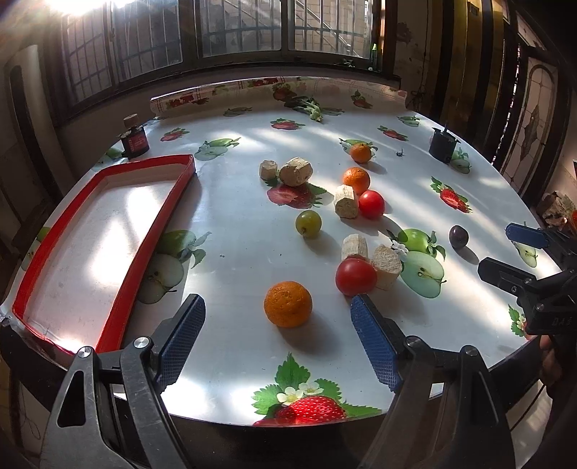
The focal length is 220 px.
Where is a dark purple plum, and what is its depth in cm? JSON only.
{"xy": [459, 236], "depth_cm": 19.8}
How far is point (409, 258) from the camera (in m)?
0.204
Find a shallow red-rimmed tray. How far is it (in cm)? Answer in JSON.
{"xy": [102, 234], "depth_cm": 22.8}
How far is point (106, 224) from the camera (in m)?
0.243
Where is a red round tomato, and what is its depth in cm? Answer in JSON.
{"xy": [355, 276], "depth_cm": 16.2}
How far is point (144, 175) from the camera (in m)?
0.318
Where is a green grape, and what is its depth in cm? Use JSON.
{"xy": [308, 223], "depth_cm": 21.1}
